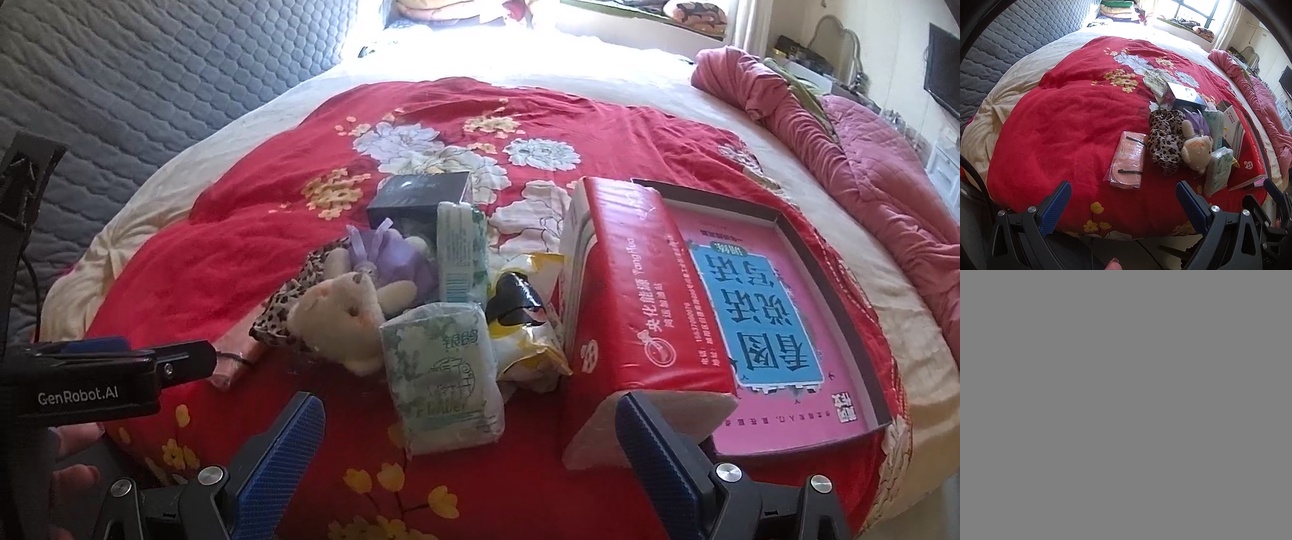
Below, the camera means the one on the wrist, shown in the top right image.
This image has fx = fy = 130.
How far from the camera would you say the purple pouch near 1198,122 is?
16.9 cm
What's the distance to the dark box near 1184,97 from the camera position?
21.5 cm
What's the distance from my viewpoint to the leopard-print cloth near 1164,141?
16.5 cm
What's the z-distance of the cream plush bear near 1197,153 from the camera?
14.4 cm
How far does the camera sit from the point at 1172,161?
15.7 cm
What's the distance to the point at 1151,222 from the camera position?
16.2 cm
